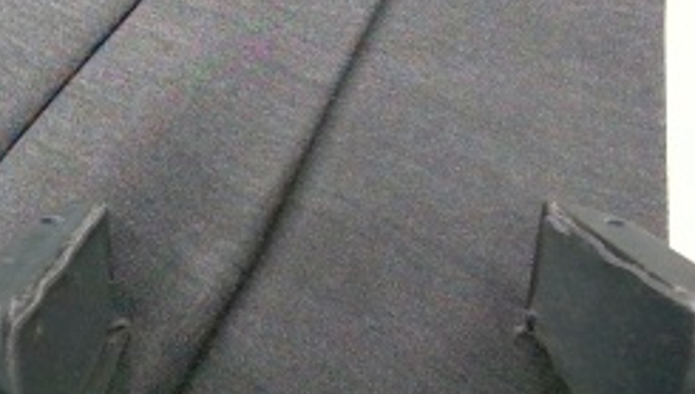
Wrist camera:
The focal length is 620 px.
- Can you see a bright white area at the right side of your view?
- Yes
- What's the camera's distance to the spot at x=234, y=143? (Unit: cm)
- Approx. 11.7 centimeters.
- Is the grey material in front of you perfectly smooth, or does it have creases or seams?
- It has creases or seams
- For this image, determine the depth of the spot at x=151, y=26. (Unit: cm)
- Approx. 13.2 centimeters.
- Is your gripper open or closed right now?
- Open
